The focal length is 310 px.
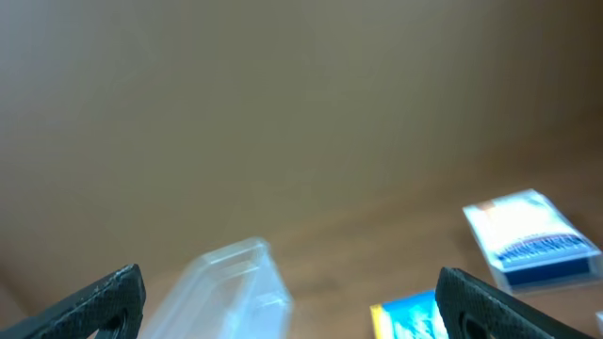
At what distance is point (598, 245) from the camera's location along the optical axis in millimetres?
306

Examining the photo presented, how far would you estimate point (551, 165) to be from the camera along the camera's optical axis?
0.451m

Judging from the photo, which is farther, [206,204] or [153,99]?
[206,204]

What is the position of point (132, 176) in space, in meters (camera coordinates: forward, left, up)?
(0.673, 0.368, -0.018)

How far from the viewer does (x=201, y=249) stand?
2.380 feet

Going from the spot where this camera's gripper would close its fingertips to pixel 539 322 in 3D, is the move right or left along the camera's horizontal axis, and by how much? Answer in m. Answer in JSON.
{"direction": "right", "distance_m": 0.048}

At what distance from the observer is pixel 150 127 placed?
2.052 feet

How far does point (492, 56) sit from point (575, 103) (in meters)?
0.173

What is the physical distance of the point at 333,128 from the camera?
58.9 centimetres

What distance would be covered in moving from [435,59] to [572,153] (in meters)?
0.251

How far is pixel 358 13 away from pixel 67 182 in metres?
0.721

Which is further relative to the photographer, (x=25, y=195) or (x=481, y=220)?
(x=25, y=195)

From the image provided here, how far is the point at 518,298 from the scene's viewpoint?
294mm

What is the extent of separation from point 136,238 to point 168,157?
24.1cm

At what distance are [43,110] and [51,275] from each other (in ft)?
1.518

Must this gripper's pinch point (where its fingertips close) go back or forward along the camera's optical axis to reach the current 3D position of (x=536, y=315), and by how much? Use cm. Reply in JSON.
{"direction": "back", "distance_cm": 3.2}

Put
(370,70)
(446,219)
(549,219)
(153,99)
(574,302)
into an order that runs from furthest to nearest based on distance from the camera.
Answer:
(153,99) → (370,70) → (446,219) → (549,219) → (574,302)

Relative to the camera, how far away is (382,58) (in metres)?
0.534

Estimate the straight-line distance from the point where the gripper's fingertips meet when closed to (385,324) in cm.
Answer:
25.2

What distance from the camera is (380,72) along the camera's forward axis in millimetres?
543

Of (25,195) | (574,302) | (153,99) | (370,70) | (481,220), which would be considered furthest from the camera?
(25,195)

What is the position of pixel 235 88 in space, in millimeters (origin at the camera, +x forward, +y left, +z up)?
(579, 121, 151)

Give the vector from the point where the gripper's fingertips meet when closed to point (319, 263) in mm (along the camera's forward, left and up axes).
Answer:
(406, -35, -121)

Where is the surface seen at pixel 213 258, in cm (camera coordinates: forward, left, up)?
(46.2, 12.9, -13.7)

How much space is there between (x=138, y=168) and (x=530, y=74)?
2.558 ft

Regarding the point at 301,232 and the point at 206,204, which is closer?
the point at 301,232

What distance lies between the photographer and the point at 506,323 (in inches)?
2.61
